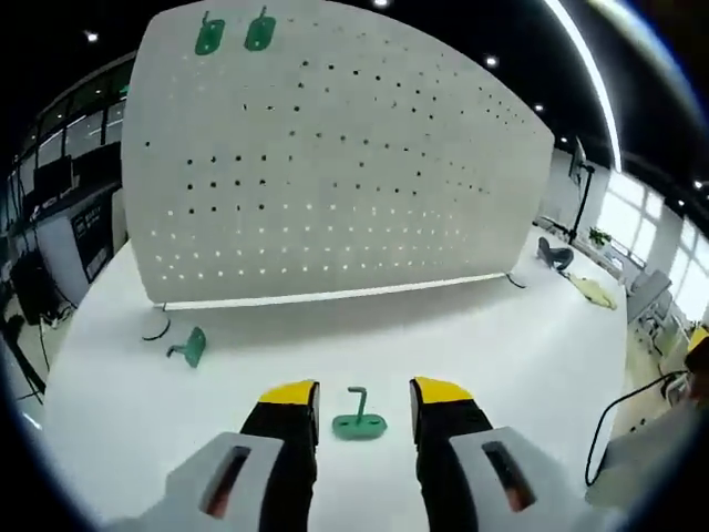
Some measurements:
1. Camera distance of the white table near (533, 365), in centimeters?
24.6 cm
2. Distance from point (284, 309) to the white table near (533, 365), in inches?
13.9 in
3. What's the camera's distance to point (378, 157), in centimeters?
23.7 cm
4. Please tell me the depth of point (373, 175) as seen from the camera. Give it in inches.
9.7 in
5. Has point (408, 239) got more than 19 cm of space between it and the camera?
Yes
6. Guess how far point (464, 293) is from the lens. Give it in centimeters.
38.8 cm
